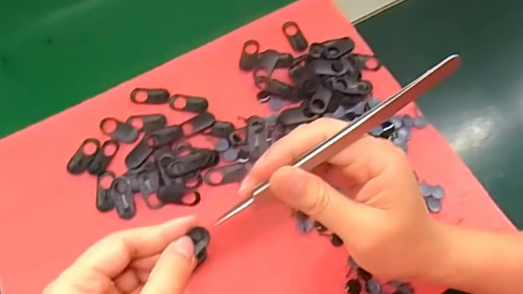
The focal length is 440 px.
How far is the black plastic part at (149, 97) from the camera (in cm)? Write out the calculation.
Edge pixels: (129, 95), (169, 97)
Actual size across the view ≈ 3.3 cm
Size in the image = √((169 - 129)² + (97 - 95)²) = 40 px
Distance = focal length × actual size / size in the image = 440 × 3.3 / 40 = 36.3 cm
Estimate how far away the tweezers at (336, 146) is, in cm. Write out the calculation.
Edge pixels: (217, 224), (460, 58)
Actual size across the view ≈ 15.5 cm
Size in the image = √((460 - 217)² + (224 - 58)²) = 294 px
Distance = focal length × actual size / size in the image = 440 × 15.5 / 294 = 23.2 cm
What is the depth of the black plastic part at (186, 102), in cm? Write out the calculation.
Edge pixels: (168, 101), (208, 106)
Actual size across the view ≈ 3.3 cm
Size in the image = √((208 - 168)² + (106 - 101)²) = 40 px
Distance = focal length × actual size / size in the image = 440 × 3.3 / 40 = 36.3 cm
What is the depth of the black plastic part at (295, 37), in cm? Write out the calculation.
Edge pixels: (286, 22), (303, 51)
Actual size across the view ≈ 2.9 cm
Size in the image = √((303 - 286)² + (51 - 22)²) = 34 px
Distance = focal length × actual size / size in the image = 440 × 2.9 / 34 = 37.5 cm
